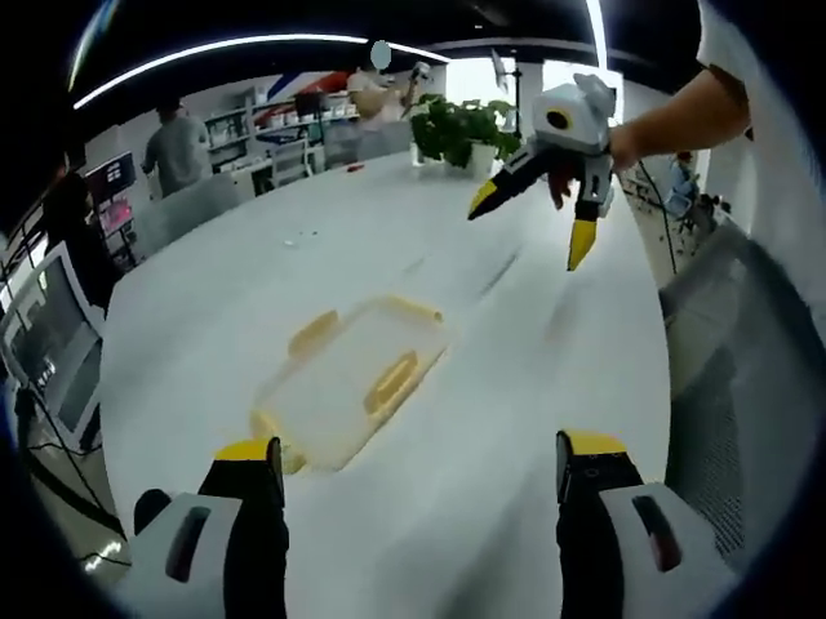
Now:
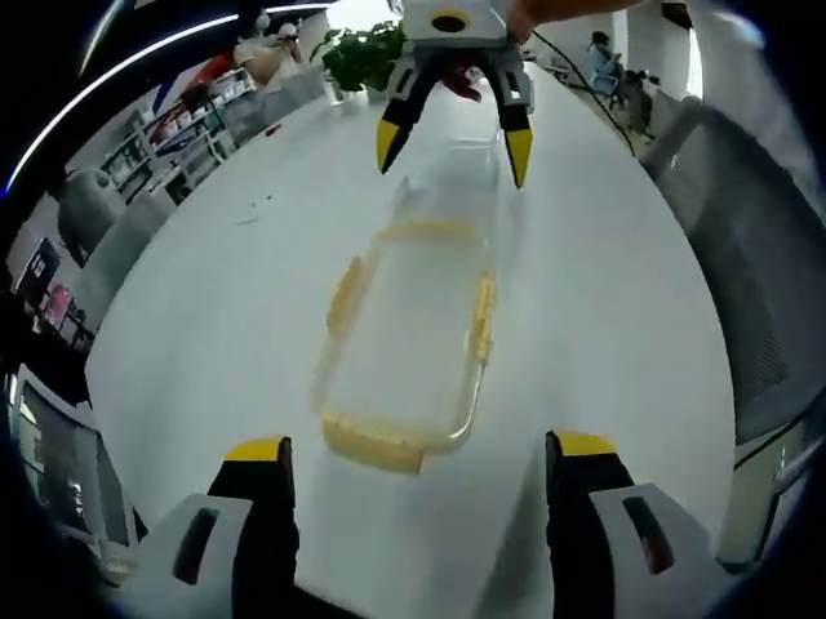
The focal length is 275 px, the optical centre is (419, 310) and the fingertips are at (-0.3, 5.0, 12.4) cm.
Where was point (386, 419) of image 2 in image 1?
[297, 438]
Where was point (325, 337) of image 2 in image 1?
[286, 357]
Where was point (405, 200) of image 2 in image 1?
[407, 277]
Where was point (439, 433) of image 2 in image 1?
[328, 464]
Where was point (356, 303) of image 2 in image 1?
[322, 344]
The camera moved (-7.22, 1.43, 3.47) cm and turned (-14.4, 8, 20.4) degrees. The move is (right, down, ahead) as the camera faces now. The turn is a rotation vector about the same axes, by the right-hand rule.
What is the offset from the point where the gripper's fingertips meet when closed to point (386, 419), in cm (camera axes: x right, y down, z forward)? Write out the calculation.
Same point in image 1: (297, 438)
Lens distortion: too large to triangulate
Estimated depth ≈ 16.5 cm
Right of the camera ≈ -2.1 cm
Down from the camera ≈ 7.0 cm
Offset = (right, down, depth) - fingertips = (-2.1, 7.0, 16.5) - (-0.3, 5.0, 12.4) = (-1.8, 2.0, 4.1) cm
If I closed now, would that point be between the fingertips? no
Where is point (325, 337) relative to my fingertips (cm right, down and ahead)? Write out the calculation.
Same point in image 1: (286, 357)
Lens distortion: too large to triangulate
Estimated depth ≈ 20.8 cm
Right of the camera ≈ -7.4 cm
Down from the camera ≈ 2.1 cm
Offset = (right, down, depth) - fingertips = (-7.4, 2.1, 20.8) - (-0.3, 5.0, 12.4) = (-7.1, -2.9, 8.4) cm
If I closed now, would that point be between the fingertips? no
